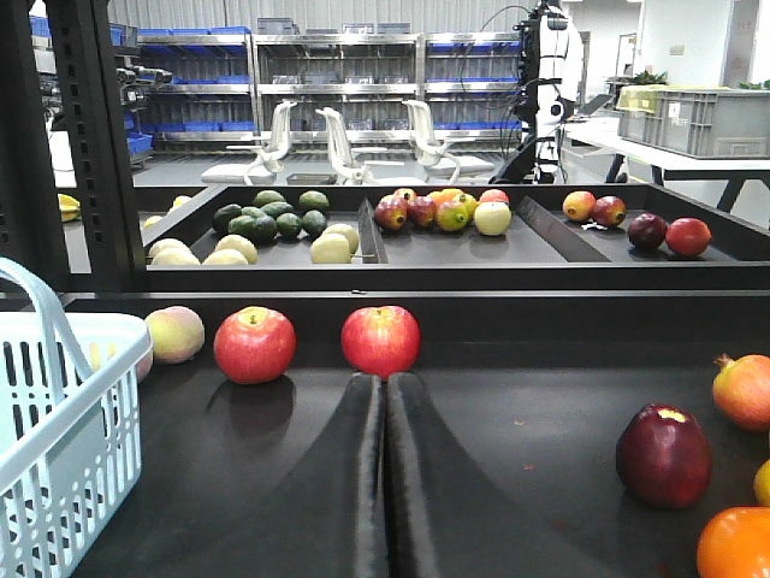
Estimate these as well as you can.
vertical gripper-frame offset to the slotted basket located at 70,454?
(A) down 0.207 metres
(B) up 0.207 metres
A
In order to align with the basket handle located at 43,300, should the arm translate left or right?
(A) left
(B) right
A
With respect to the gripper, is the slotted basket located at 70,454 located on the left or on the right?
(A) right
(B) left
B
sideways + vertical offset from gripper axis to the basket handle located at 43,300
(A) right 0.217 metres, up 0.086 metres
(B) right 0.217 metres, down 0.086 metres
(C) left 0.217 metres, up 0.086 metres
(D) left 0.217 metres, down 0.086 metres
D
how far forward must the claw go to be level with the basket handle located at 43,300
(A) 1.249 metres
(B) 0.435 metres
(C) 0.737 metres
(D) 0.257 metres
D
